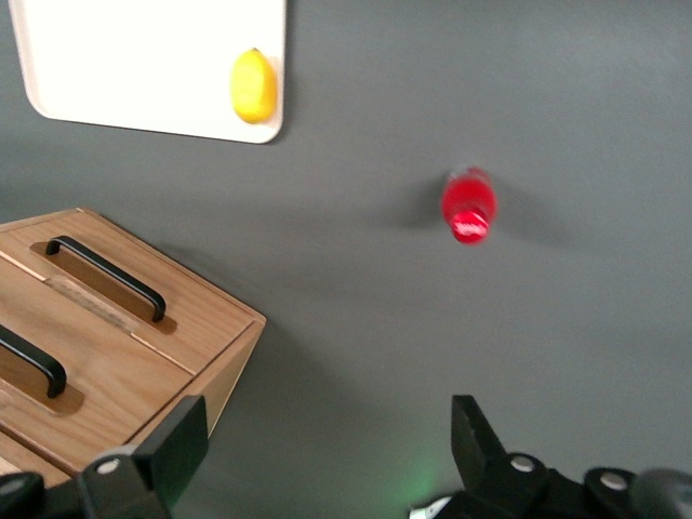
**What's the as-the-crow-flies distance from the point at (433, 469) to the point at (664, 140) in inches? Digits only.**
21.6

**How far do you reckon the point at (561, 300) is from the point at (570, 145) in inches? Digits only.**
7.4

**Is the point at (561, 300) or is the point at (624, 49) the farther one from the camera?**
point at (561, 300)

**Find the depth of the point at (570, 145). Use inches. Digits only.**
18.0

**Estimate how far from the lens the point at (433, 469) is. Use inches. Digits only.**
25.9

